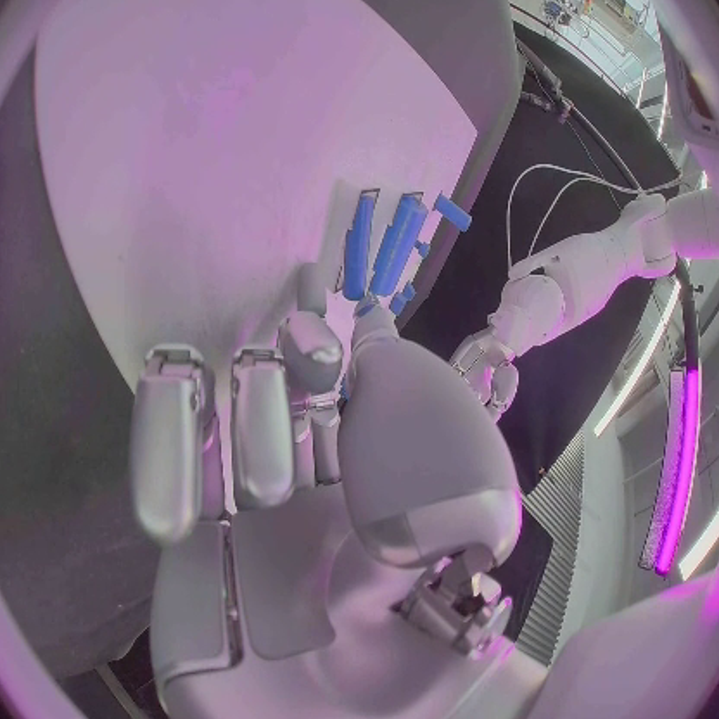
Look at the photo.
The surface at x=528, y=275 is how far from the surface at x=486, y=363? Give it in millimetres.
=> Around 141 millimetres
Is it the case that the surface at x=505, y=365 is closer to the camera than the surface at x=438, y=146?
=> Nope
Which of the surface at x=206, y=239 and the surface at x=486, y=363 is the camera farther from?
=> The surface at x=486, y=363
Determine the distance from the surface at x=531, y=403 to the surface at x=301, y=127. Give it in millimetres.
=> Around 1173 millimetres
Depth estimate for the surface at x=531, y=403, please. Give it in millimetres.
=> Around 891 millimetres
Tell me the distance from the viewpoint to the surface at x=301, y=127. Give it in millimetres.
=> Around 66 millimetres
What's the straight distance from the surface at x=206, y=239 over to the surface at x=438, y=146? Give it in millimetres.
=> Around 190 millimetres
